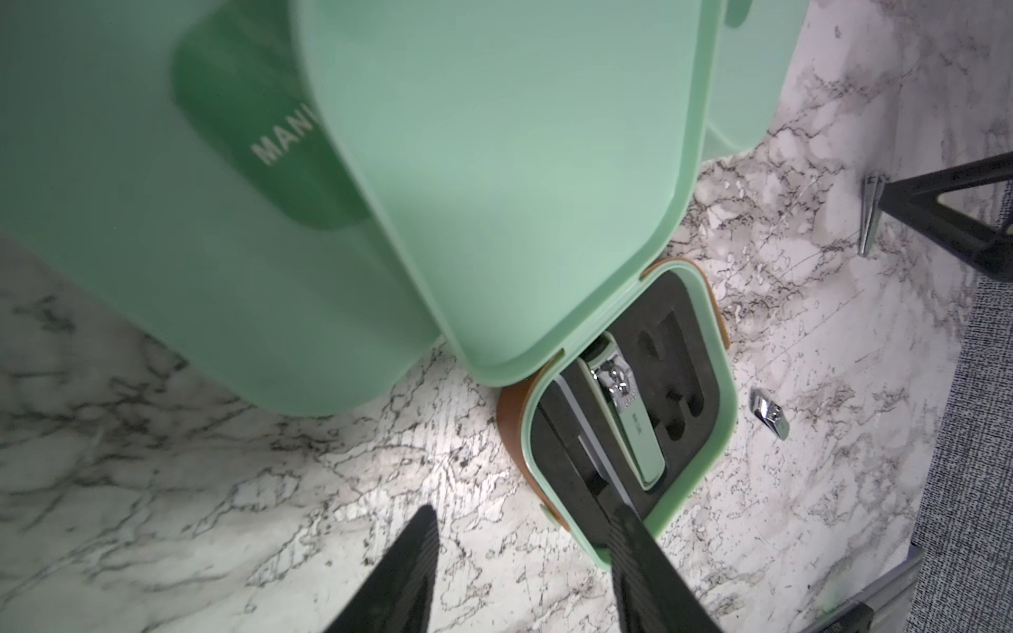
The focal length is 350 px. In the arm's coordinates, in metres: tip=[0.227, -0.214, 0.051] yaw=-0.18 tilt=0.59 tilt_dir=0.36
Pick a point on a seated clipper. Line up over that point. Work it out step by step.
Seated clipper: pixel (631, 421)
Where the gripper would land: (460, 450)
Offset right in the picture ≈ 0.070 m
Offset up in the picture ≈ 0.002 m
Picture right, in the arm's axes = (cos(yaw), sin(yaw)) = (cos(-0.18), sin(-0.18)) = (0.984, -0.179)
Picture up, in the arm's axes = (-sin(yaw), cos(yaw)) = (0.179, 0.984)
Move = offset right × picture right + offset up × picture up = 0.070 × (0.984, -0.179) + 0.002 × (0.179, 0.984) = (0.069, -0.011) m
New position = tip + move = (0.227, -0.214) + (0.069, -0.011) = (0.296, -0.225) m
Length of the move = √(0.069² + (-0.011)²) = 0.070 m
Lined up before moving (within 0.02 m)? 0.070 ≥ 0.02, so no
